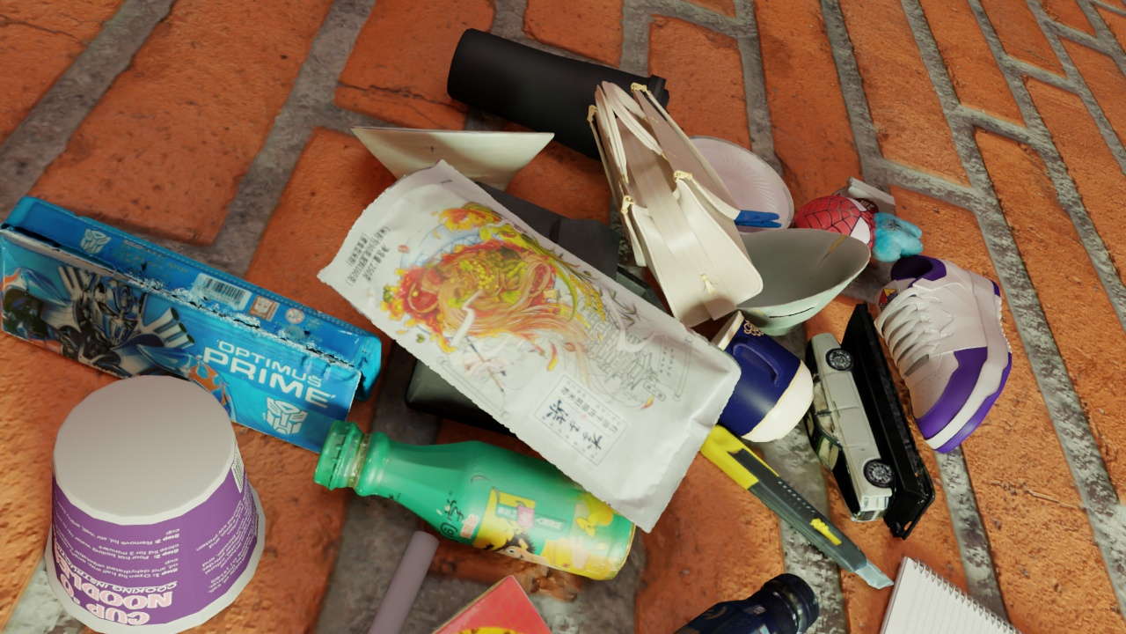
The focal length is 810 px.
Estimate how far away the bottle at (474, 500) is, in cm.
54.1
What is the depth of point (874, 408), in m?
0.663
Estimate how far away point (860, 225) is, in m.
0.825
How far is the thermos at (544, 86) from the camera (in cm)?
82.7
